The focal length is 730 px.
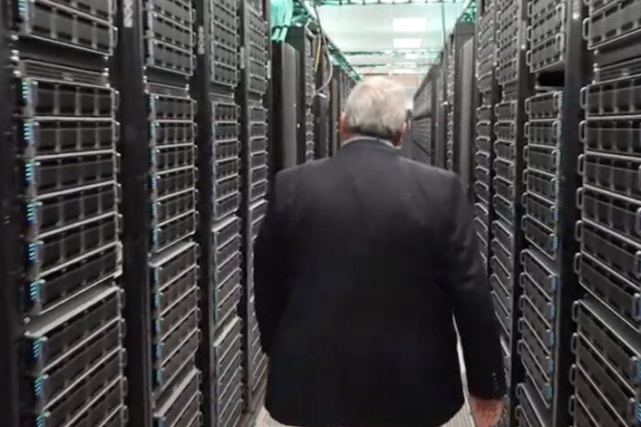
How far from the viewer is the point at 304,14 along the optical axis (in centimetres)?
630

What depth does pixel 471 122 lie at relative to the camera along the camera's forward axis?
4.56m

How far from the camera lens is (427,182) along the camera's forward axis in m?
1.97

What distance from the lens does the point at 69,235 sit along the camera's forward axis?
1780 millimetres

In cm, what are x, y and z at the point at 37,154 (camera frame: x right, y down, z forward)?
(-62, -13, 160)

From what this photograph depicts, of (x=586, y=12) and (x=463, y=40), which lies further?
(x=463, y=40)

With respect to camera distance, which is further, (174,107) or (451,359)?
(174,107)

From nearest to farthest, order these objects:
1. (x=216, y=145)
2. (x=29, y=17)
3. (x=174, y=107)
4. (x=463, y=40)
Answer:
(x=29, y=17)
(x=174, y=107)
(x=216, y=145)
(x=463, y=40)

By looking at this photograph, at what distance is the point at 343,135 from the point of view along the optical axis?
7.00 ft

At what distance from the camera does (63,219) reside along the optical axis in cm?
174

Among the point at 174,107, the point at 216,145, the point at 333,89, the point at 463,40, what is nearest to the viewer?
the point at 174,107

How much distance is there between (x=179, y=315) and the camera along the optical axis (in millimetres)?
2644

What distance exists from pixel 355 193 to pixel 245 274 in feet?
6.32

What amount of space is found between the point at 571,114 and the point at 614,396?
0.80 meters

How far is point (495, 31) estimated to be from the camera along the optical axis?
3472 mm

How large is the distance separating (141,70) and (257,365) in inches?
101

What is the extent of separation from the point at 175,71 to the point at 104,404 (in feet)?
3.79

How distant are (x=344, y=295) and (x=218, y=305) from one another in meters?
1.37

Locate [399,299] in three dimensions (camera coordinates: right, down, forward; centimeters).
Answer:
(21, 23, 196)

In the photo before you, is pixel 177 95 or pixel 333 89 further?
pixel 333 89

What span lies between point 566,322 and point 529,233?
0.61 meters

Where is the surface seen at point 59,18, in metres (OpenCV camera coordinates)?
(-0.61, -0.45, 1.69)

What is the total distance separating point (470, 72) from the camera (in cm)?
474
